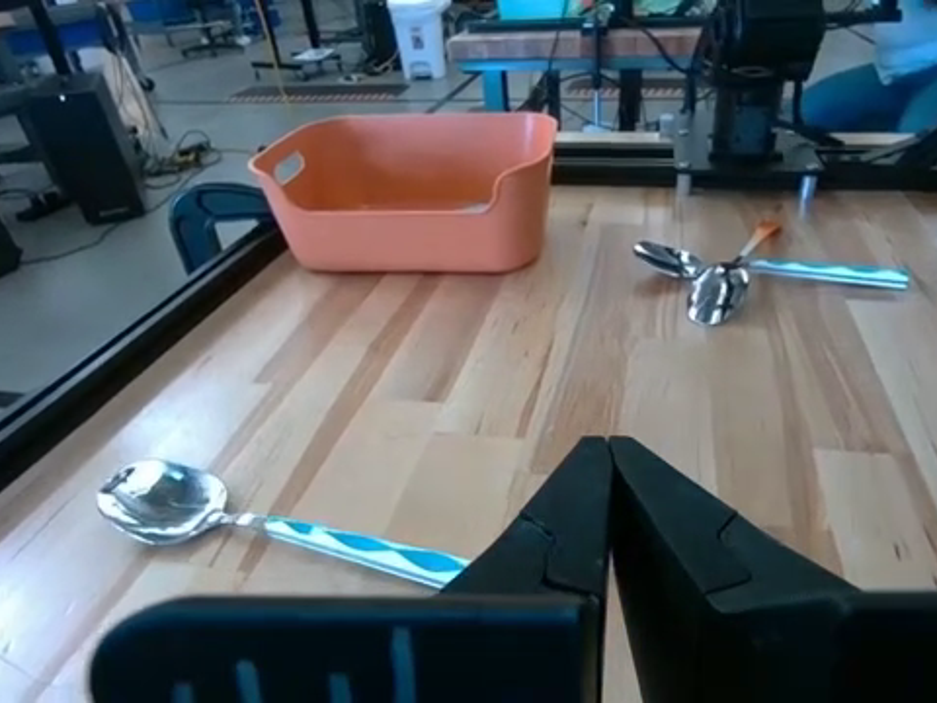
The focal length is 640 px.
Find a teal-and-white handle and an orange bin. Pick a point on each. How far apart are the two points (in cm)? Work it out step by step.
Teal-and-white handle: pixel (875, 276), depth: about 40.5 cm
Orange bin: pixel (403, 192), depth: about 53.7 cm
Offset across the image: about 34.6 cm
Depth offset = 53.7 - 40.5 = 13.2 cm
Distance = sqrt(offset across the image^2 + depth offset^2) = sqrt(34.6^2 + 13.2^2) = 37.0 cm
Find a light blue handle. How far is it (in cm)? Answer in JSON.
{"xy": [424, 567], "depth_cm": 23.2}
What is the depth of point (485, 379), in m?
0.34
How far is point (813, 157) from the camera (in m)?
0.55
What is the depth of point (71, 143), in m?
2.84
